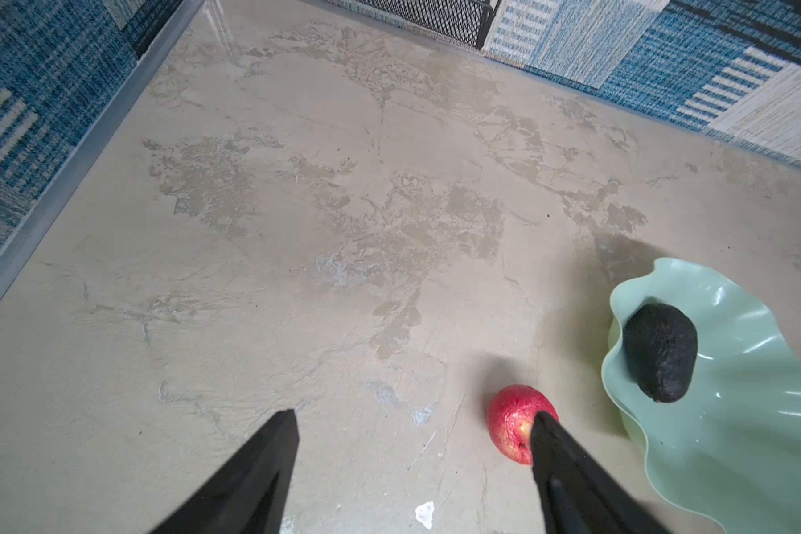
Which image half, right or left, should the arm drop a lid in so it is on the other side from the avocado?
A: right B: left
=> B: left
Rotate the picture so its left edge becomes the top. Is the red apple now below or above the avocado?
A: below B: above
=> B: above
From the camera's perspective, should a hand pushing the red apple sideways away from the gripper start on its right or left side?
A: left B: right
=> A: left
